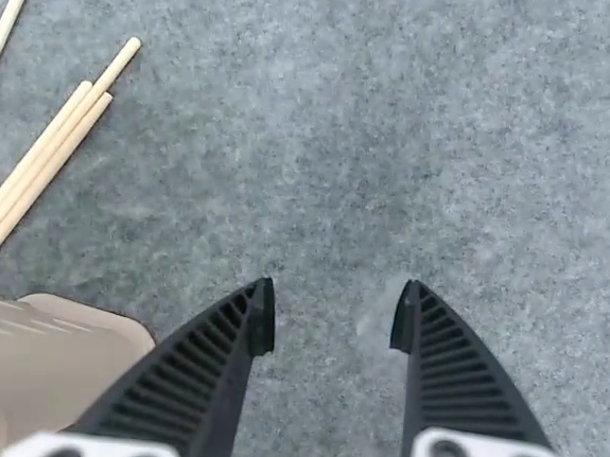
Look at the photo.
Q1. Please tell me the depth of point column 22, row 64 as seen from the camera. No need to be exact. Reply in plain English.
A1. In this image, the depth of point column 22, row 64 is roughly 0.24 m.

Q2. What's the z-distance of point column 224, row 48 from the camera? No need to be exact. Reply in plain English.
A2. Measured from the camera, point column 224, row 48 is 0.24 m away.

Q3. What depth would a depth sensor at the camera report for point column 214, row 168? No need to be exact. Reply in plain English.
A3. Looking through the camera, point column 214, row 168 is about 0.23 m away.

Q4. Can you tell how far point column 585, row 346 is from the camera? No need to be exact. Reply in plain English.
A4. The depth of point column 585, row 346 is 0.22 m.

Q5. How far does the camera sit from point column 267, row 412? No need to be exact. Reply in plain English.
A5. Point column 267, row 412 is at a depth of 0.21 m.

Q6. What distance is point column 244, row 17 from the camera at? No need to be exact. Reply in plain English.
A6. The distance between the lens and point column 244, row 17 is 0.24 m.

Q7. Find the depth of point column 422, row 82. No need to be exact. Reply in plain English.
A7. The camera sees point column 422, row 82 at a depth of 0.24 m.

